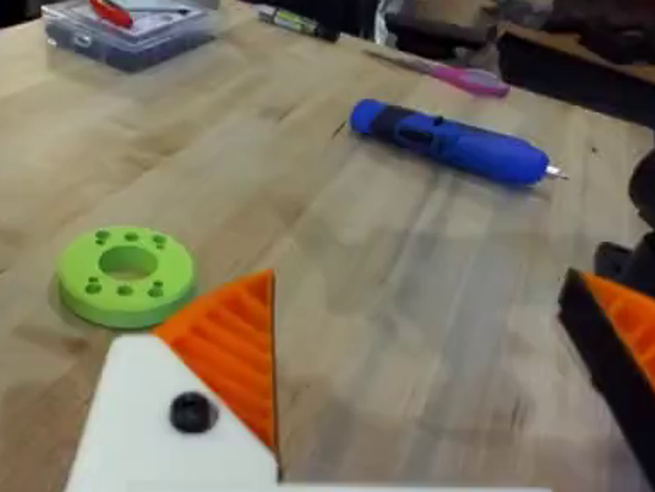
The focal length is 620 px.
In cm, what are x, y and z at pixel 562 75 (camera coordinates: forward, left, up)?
(146.4, -52.6, 38.3)

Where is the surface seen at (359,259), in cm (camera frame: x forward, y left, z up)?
(49.1, -2.5, -1.1)

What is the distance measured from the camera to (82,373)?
338 mm

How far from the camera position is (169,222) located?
47.5cm

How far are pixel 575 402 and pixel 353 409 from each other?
0.502ft

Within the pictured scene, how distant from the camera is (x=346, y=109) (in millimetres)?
730

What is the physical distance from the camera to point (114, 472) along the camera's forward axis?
127mm

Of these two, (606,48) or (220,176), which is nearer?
(220,176)

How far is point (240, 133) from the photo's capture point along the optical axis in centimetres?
62.4

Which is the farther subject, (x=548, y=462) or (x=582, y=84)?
(x=582, y=84)

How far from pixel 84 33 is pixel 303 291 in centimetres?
44.7

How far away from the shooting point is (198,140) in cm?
59.5

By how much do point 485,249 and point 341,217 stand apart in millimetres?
127

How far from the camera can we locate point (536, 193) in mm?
657

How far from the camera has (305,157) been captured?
612 millimetres

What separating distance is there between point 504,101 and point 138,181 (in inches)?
21.79

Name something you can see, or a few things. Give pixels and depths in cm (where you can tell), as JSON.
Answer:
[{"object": "blue screwdriver", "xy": [449, 140], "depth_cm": 64.4}, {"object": "clear box", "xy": [130, 19]}]

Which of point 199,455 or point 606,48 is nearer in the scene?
point 199,455
